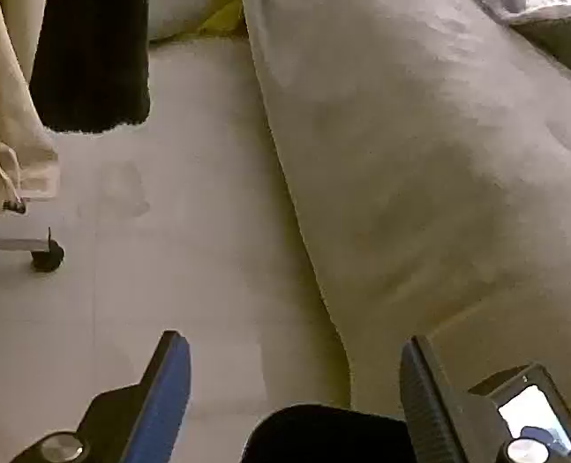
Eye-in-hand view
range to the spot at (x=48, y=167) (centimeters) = 47.4
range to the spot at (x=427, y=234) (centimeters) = 50.8
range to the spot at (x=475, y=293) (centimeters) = 43.1
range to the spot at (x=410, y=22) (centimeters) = 65.6
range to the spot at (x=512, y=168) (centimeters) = 44.7
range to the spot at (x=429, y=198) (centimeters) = 51.6
